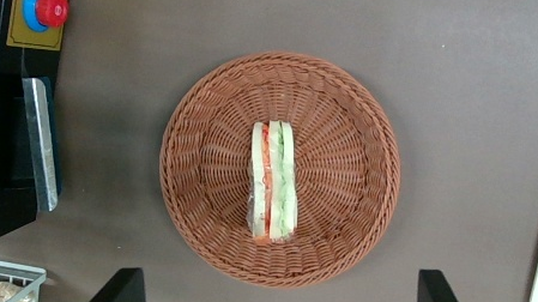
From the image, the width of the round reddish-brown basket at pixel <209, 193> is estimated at 293 mm.
